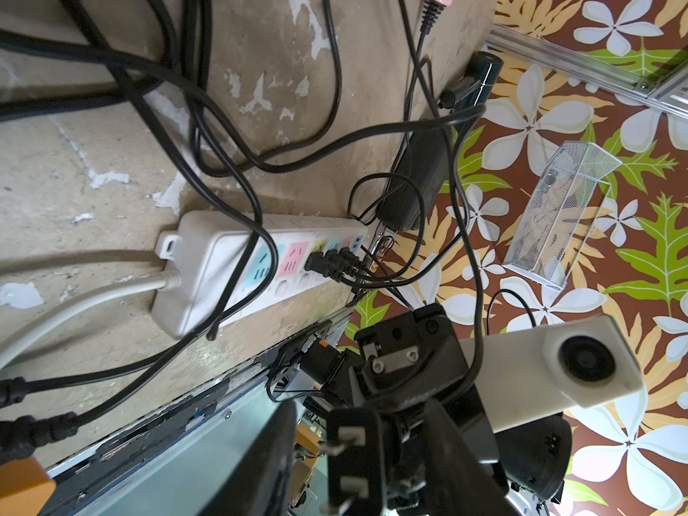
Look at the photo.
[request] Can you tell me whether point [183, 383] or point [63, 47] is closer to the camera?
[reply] point [63, 47]
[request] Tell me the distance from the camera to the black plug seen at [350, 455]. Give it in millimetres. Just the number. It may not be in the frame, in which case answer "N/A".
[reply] 91
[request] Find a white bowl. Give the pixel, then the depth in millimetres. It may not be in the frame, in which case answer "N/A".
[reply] N/A
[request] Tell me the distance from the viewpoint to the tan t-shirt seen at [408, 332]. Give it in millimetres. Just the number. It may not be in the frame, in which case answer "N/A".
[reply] N/A
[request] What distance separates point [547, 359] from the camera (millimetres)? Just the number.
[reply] 141
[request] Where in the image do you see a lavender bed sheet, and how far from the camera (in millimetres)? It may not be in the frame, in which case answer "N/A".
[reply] N/A
